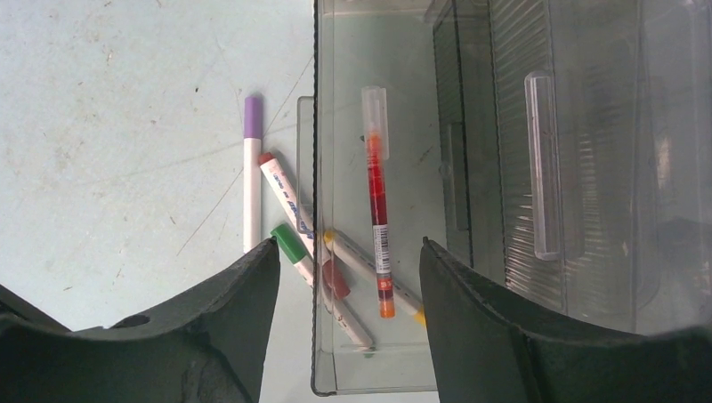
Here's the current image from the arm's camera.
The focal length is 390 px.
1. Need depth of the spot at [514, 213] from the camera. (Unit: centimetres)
16.7
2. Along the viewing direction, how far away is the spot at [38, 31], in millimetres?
281
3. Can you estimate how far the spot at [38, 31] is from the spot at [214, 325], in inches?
12.9
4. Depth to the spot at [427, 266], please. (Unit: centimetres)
13.3
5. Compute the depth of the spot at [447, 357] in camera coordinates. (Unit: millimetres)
108
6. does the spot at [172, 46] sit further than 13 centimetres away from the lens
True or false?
True
